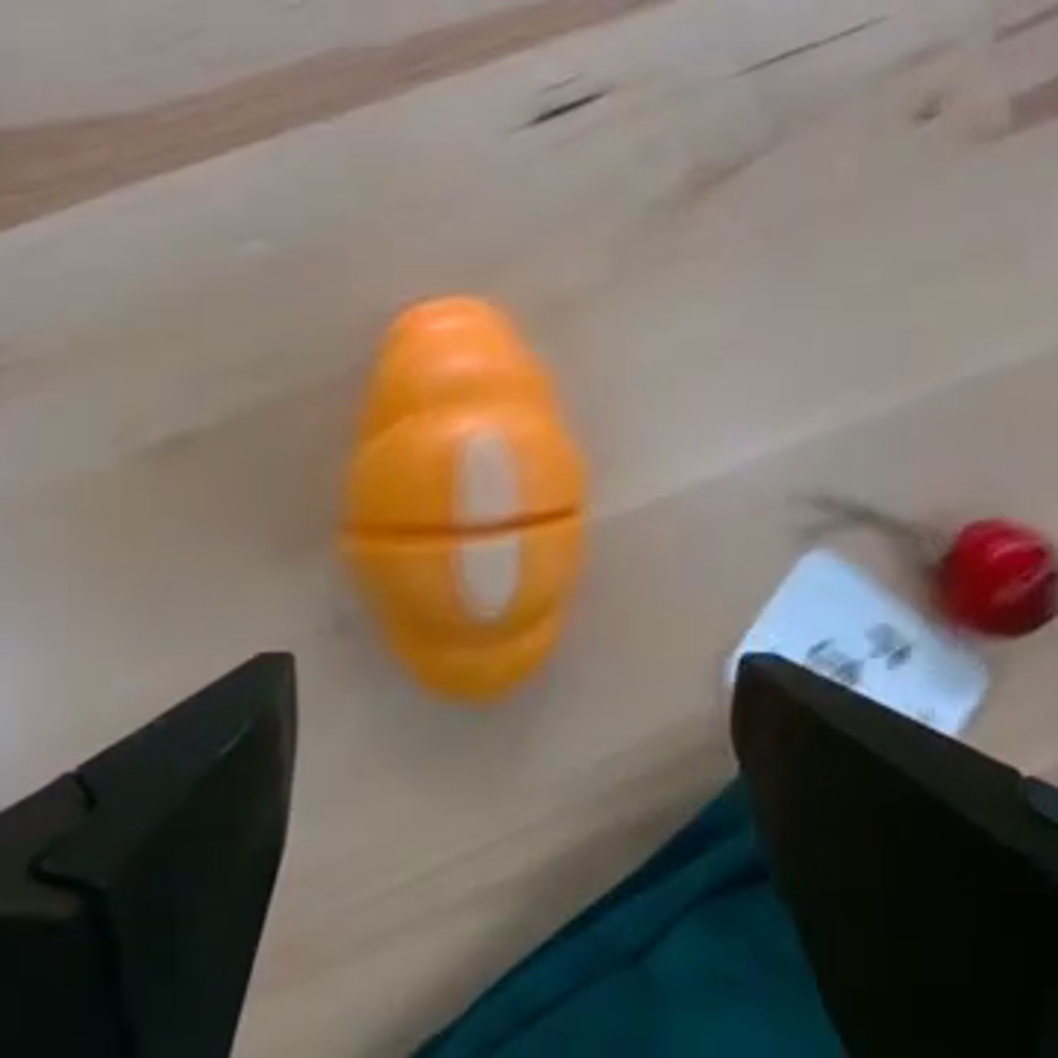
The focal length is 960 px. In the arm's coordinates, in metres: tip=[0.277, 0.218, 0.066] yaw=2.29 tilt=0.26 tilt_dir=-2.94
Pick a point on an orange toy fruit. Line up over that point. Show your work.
Orange toy fruit: pixel (462, 533)
Spot straight below the gripper: (469, 616)
Gap right in the picture ≈ -0.001 m
Gap up in the picture ≈ 0.014 m
Picture right, in the arm's axes = (cos(yaw), sin(yaw)) = (cos(2.29), sin(2.29)) = (-0.659, 0.752)
Picture up, in the arm's axes = (-sin(yaw), cos(yaw)) = (-0.752, -0.659)
Move = gap right × picture right + gap up × picture up = -0.001 × (-0.659, 0.752) + 0.014 × (-0.752, -0.659) = (-0.010, -0.010) m
Target = tip + move = (0.277, 0.218) + (-0.010, -0.010) = (0.267, 0.208) m
Distance to move = √((-0.010)² + (-0.010)²) = 0.014 m
Lined up to begin with (within 0.02 m)? 0.014 < 0.02, so yes
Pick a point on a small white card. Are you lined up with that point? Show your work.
Small white card: pixel (836, 621)
Spot straight below the gripper: (469, 616)
Gap right in the picture ≈ 0.082 m
Gap up in the picture ≈ -0.009 m
Picture right, in the arm's axes = (cos(yaw), sin(yaw)) = (cos(2.29), sin(2.29)) = (-0.659, 0.752)
Picture up, in the arm's axes = (-sin(yaw), cos(yaw)) = (-0.752, -0.659)
Move = gap right × picture right + gap up × picture up = 0.082 × (-0.659, 0.752) + (-0.009) × (-0.752, -0.659) = (-0.047, 0.068) m
Target = tip + move = (0.277, 0.218) + (-0.047, 0.068) = (0.230, 0.286) m
Distance to move = √((-0.047)² + 0.068²) = 0.083 m
Lined up (within 0.02 m)? 0.083 ≥ 0.02, so no
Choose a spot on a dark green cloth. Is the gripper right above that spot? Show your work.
Dark green cloth: pixel (671, 974)
Spot straight below the gripper: (469, 616)
Gap right in the picture ≈ 0.044 m
Gap up in the picture ≈ -0.079 m
Picture right, in the arm's axes = (cos(yaw), sin(yaw)) = (cos(2.29), sin(2.29)) = (-0.659, 0.752)
Picture up, in the arm's axes = (-sin(yaw), cos(yaw)) = (-0.752, -0.659)
Move = gap right × picture right + gap up × picture up = 0.044 × (-0.659, 0.752) + (-0.079) × (-0.752, -0.659) = (0.030, 0.085) m
Target = tip + move = (0.277, 0.218) + (0.030, 0.085) = (0.307, 0.303) m
Distance to move = √(0.030² + 0.085²) = 0.090 m
Lined up (within 0.02 m)? 0.090 ≥ 0.02, so no
